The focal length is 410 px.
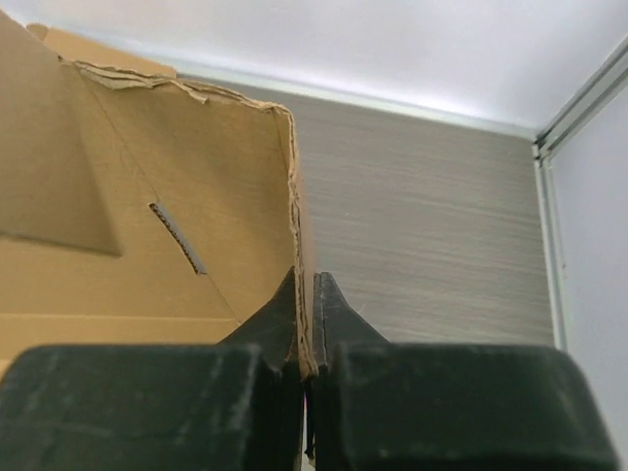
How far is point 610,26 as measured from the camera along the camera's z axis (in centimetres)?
47.3

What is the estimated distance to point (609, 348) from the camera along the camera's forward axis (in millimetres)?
442

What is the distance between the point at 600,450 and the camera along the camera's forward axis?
0.03 meters

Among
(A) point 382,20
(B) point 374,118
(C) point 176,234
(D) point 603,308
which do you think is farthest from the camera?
(B) point 374,118

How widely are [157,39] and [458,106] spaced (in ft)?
1.51

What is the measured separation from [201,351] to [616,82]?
0.65 meters

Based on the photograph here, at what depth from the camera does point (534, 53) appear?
1.696 feet

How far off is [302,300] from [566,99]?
0.63m

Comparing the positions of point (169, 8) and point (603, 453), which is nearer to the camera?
point (603, 453)

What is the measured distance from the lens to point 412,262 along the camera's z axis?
19.48 inches

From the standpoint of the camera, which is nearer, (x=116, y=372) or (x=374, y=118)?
(x=116, y=372)

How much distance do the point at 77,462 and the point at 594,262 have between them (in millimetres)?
589

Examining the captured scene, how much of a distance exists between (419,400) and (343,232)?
0.47 m

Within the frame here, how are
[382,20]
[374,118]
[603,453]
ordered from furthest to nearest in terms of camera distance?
[374,118]
[382,20]
[603,453]

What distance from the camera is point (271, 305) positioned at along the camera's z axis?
106mm

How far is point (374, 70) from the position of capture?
1.906 ft

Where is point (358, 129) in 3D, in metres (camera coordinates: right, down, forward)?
(0.064, -0.152, 0.577)

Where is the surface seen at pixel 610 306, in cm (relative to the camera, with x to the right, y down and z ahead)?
(33.8, 8.1, 45.3)

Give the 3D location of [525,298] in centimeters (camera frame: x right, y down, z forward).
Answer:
(25.8, 7.7, 48.8)

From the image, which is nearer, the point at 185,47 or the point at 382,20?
the point at 382,20

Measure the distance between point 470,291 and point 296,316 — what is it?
0.44 metres

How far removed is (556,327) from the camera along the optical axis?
1.565ft

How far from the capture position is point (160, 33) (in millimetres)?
581
